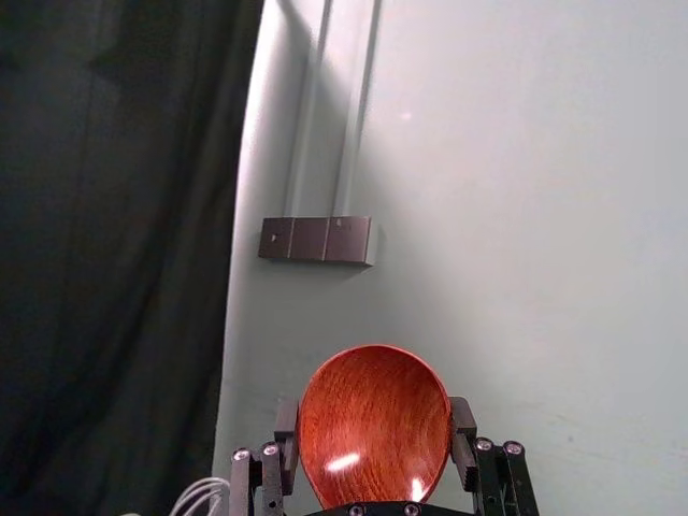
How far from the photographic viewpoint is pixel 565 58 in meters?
0.689

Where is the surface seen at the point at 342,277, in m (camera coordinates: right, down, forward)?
(-0.002, 0.037, 0.829)

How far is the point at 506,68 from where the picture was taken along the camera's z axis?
739 mm

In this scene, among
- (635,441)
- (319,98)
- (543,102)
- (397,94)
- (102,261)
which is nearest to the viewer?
(635,441)

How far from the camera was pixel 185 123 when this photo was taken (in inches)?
35.18

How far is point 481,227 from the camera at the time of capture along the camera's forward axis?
71.2 cm

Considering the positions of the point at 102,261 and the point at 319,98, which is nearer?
the point at 102,261

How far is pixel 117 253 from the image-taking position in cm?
79.2

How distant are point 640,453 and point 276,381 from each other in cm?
61.7

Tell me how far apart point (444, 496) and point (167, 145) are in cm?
82.5

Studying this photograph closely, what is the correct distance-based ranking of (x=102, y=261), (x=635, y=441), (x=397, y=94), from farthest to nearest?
(x=397, y=94)
(x=102, y=261)
(x=635, y=441)

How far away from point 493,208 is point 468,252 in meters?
0.085

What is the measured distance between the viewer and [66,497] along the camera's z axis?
746 millimetres

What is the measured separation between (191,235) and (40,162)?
11.48 inches

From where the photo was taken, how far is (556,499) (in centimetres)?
58.7

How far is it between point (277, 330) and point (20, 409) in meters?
0.452

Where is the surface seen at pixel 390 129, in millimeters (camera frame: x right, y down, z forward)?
(95, -258, 843)

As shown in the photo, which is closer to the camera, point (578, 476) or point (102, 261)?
point (578, 476)

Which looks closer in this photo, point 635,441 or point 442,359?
point 635,441

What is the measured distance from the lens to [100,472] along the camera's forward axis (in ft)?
2.568

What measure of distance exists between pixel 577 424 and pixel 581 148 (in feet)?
1.345

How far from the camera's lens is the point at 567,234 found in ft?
2.101

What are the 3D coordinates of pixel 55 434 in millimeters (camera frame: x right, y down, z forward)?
(-502, 307, 731)
